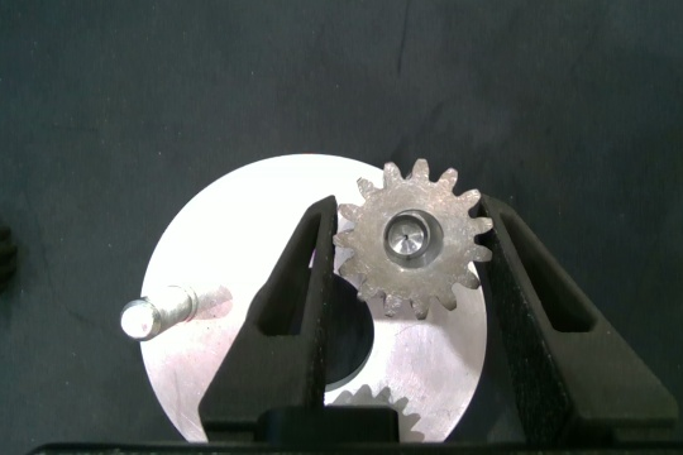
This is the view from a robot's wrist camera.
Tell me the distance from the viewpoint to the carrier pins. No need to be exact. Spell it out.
Fifteen centimetres
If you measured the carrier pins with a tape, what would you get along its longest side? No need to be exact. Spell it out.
Three centimetres
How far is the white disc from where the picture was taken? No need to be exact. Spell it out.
Seventeen centimetres
